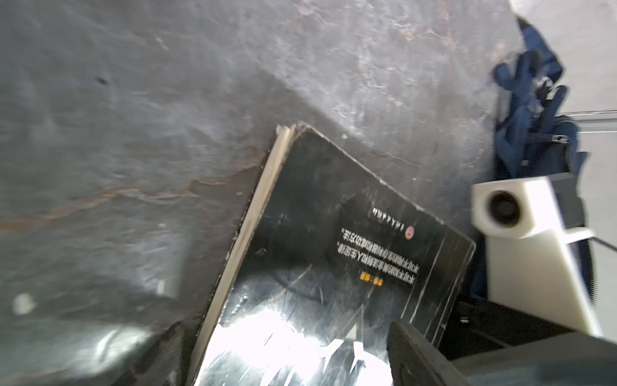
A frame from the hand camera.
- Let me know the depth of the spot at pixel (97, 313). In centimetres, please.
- around 7.2cm
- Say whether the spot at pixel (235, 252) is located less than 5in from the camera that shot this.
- yes
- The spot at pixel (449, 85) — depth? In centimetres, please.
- around 21.9cm
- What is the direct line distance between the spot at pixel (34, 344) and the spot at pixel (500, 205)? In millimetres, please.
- around 217mm
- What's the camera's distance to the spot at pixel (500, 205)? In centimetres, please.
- around 16.3cm
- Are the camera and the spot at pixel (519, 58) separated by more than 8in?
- yes
